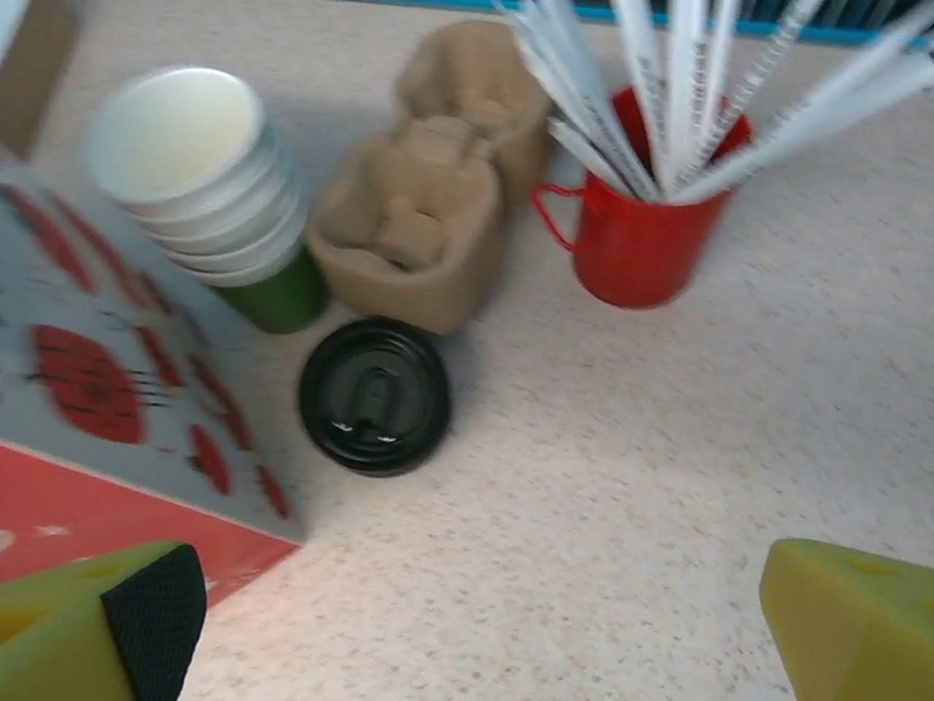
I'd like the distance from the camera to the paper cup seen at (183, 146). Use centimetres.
29.8cm
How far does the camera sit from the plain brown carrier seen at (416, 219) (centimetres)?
37.6cm
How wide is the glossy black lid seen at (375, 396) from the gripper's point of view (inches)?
3.5in
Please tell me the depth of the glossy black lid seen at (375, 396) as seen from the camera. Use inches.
13.7in
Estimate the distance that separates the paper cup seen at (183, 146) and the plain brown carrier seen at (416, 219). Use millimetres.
141mm
